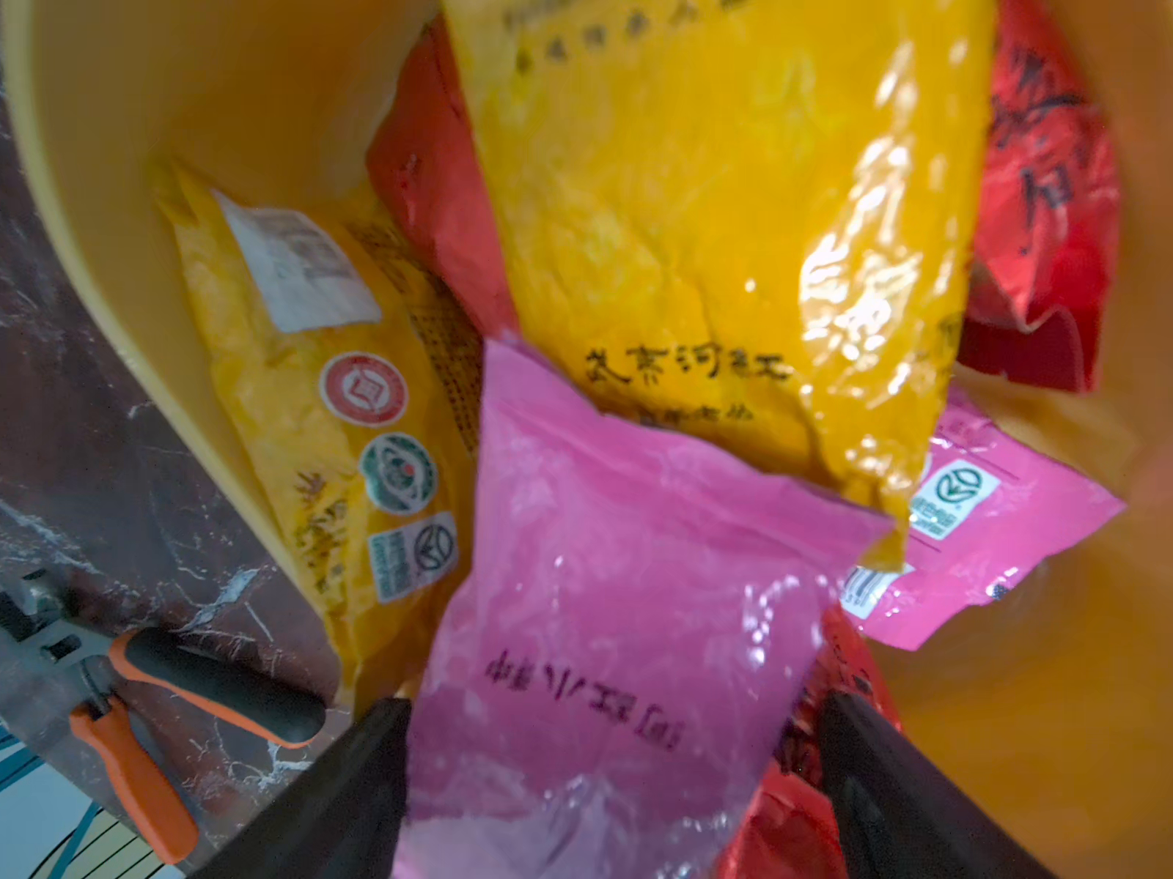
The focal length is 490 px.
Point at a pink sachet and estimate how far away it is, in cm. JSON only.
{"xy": [1005, 507], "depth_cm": 9.6}
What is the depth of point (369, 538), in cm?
9.0
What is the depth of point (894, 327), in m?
0.053
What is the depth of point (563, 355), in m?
0.065
